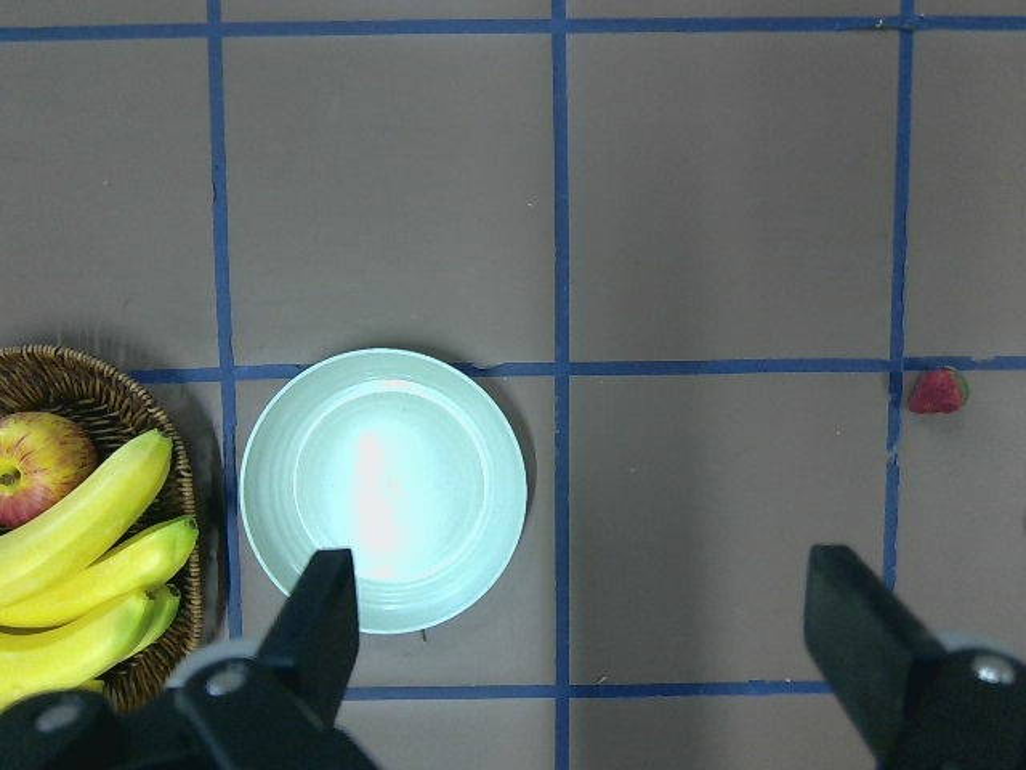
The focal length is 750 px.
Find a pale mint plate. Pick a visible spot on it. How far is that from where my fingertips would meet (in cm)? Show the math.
Where the fingertips would meet: at (580, 564), depth ≈ 15.9 cm
Pale mint plate: at (382, 456), depth ≈ 53.4 cm
Ahead = object depth − fingertip depth = 53.4 − 15.9 = 37.5 cm
Right of the fingertips ≈ -11.4 cm
Down from the fingertips ≈ 1.4 cm
Distance = √(ahead² + right² + down²) = √(37.5² + (-11.4)² + 1.4²) = 39.2 cm
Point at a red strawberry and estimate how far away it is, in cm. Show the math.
Pixel: (941, 389)
Edge pixels: (939, 369), (939, 411)
Span in pixels = 411 − 369 = 42 px
Actual span ≈ 2.9 cm
Depth = focal length × actual span ÷ span in pixels = 750 × 2.9 ÷ 42 = 51.8 cm
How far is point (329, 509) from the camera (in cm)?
53.6
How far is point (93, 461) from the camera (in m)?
0.499
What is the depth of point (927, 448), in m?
0.540
